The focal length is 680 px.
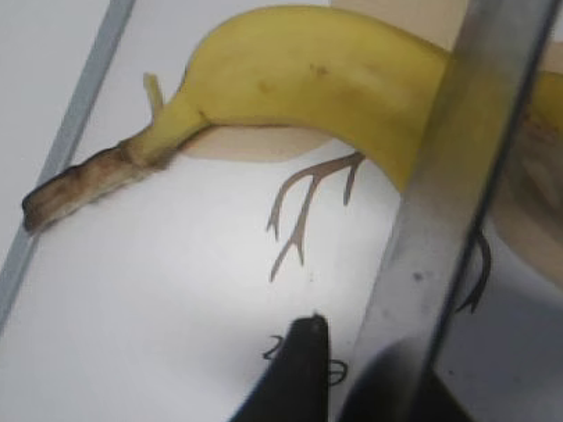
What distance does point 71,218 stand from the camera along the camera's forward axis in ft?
0.73

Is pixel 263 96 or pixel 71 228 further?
pixel 71 228

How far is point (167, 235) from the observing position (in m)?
0.22

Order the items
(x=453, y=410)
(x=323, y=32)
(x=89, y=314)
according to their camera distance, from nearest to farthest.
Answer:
1. (x=453, y=410)
2. (x=323, y=32)
3. (x=89, y=314)

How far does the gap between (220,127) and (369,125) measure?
0.05 m

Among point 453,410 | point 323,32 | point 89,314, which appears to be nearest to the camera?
point 453,410

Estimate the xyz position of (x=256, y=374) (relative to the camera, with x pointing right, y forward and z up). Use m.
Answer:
(-0.007, 0.211, -0.050)

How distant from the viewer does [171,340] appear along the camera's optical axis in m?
0.22

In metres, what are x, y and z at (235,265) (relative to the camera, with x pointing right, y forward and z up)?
(-0.014, 0.213, -0.017)

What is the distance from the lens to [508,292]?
0.20 meters

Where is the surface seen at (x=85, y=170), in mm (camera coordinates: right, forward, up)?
(-58, 208, 12)

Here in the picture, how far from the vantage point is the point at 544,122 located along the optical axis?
0.637 ft

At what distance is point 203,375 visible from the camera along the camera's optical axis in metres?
0.21

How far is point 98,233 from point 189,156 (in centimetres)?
3.8

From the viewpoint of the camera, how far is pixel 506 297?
19.6cm

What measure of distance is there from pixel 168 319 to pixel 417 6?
123mm

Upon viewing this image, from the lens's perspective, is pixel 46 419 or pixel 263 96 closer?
pixel 263 96

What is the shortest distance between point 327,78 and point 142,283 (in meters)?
0.09

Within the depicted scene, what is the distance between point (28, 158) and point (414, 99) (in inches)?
5.11

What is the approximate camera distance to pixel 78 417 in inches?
8.69

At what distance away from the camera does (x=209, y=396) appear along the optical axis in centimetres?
21.3

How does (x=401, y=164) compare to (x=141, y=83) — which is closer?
(x=401, y=164)

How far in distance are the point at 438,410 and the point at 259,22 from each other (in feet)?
0.42
